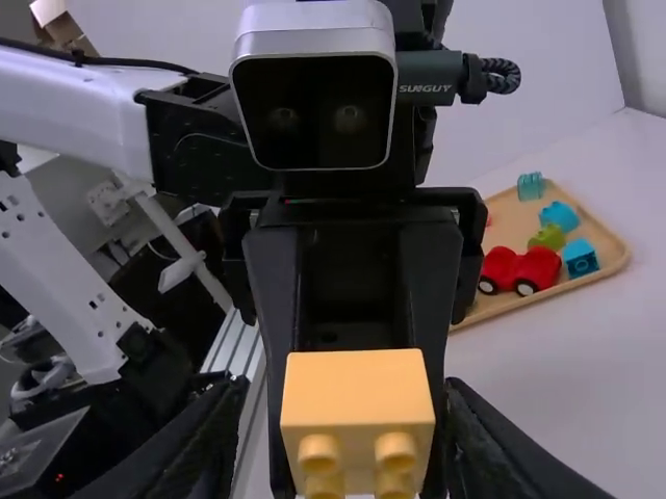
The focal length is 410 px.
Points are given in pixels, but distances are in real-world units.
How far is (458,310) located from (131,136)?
190mm

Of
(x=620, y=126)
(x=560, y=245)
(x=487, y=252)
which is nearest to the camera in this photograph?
(x=560, y=245)

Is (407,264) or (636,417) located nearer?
(407,264)

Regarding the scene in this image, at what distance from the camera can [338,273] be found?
15.3 centimetres

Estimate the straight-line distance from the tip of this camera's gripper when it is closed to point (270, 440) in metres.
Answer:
0.020

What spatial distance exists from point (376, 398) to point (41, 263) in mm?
353

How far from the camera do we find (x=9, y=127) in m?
0.245

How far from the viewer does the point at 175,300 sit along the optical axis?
1.480m

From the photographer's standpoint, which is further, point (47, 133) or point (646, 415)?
point (646, 415)

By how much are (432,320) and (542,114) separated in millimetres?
750

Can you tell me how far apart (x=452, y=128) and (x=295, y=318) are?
0.714 m

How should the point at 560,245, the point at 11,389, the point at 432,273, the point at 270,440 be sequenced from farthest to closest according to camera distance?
the point at 11,389 → the point at 560,245 → the point at 432,273 → the point at 270,440

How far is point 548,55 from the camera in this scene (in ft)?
2.231

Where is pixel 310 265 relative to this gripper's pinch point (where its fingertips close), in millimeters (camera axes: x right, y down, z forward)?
(-9, -31, 53)

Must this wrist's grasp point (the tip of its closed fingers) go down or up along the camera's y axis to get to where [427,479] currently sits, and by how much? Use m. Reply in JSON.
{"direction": "down", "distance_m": 0.018}

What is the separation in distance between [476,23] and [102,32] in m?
0.628

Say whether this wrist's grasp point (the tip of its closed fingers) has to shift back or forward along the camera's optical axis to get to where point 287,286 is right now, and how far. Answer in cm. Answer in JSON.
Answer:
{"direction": "forward", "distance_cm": 2.9}

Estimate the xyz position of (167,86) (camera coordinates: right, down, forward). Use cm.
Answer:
(-9.4, -9.4, 22.7)

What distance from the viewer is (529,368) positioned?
390 millimetres

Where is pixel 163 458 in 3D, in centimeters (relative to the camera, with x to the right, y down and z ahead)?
(-2.6, 3.1, 6.1)

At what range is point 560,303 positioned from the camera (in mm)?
435

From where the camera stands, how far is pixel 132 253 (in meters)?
1.391

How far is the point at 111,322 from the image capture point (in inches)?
14.72

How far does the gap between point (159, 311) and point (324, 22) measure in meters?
1.484

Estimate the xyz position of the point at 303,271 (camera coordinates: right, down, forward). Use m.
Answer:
(-0.010, 0.006, 0.132)

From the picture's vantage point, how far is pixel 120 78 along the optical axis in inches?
9.02

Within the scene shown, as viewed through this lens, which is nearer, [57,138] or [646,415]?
[57,138]
